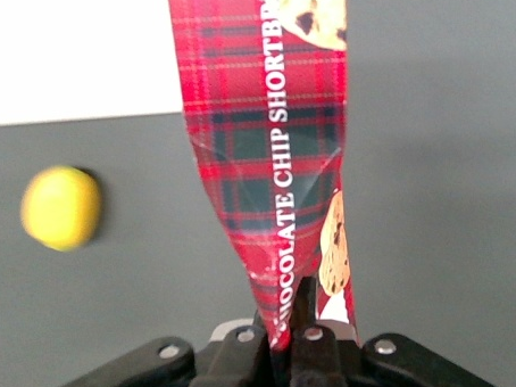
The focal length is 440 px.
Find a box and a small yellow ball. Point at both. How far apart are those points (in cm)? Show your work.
Box: at (275, 113), depth ≈ 10.1 cm
Small yellow ball: at (61, 208), depth ≈ 42.1 cm
Gap across the image ≈ 24.5 cm
Depth gap = 42.1 - 10.1 = 32.0 cm
Straight-line distance = √(gap across the image² + depth gap²) = √(24.5² + 32.0²) = 40.3 cm
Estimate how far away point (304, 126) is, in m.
0.103
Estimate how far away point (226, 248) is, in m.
0.454
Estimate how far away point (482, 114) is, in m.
0.430
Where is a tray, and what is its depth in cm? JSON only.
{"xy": [66, 0], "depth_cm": 39.3}
